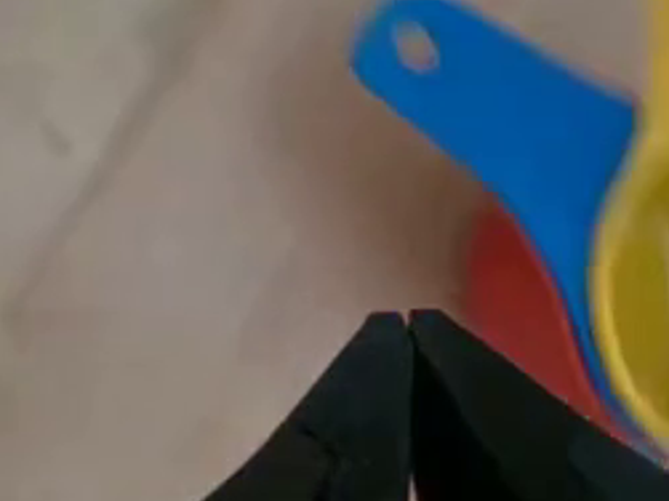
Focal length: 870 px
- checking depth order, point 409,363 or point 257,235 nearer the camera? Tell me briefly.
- Point 409,363 is closer.
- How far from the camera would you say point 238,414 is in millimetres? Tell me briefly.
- It's roughly 210 mm from the lens.
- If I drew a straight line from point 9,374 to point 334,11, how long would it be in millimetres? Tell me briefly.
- About 120 mm.
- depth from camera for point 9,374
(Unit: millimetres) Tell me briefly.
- Close to 189 mm.
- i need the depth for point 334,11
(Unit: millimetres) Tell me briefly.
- About 224 mm from the camera.
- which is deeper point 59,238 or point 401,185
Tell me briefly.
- It would be point 401,185.
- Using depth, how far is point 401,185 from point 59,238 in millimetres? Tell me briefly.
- My estimate is 89 mm.
